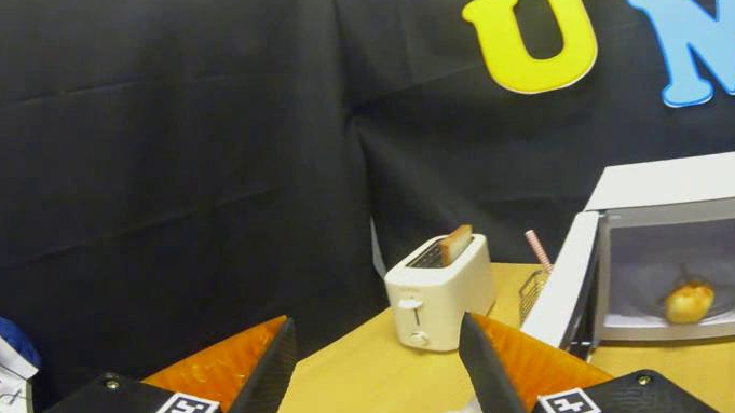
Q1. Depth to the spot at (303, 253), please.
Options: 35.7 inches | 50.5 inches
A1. 35.7 inches

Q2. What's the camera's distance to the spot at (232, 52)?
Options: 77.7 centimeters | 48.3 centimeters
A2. 77.7 centimeters

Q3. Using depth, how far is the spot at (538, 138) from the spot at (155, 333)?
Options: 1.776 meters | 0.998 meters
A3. 0.998 meters

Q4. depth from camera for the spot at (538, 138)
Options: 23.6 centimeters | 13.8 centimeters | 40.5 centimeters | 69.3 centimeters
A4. 69.3 centimeters

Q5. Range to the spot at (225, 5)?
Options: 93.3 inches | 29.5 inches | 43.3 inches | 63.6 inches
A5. 29.5 inches

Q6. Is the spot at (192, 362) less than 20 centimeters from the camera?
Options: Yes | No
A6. Yes

